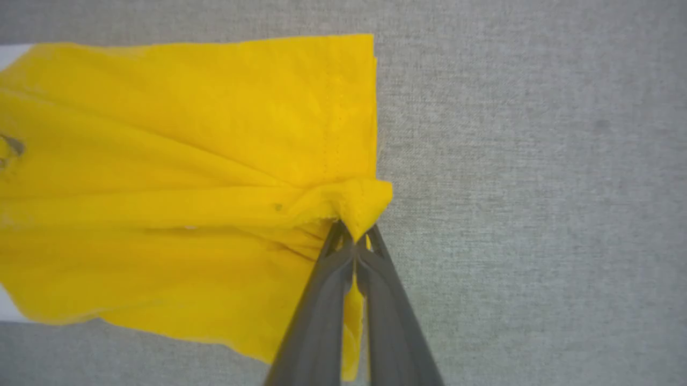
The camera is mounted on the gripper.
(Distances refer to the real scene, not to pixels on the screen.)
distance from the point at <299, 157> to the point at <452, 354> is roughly 0.102 m
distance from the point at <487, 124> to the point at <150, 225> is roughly 0.134 m
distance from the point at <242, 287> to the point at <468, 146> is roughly 0.104 m
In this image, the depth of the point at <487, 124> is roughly 0.106 m.
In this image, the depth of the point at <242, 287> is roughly 0.099 m.
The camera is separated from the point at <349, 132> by 0.096 m.
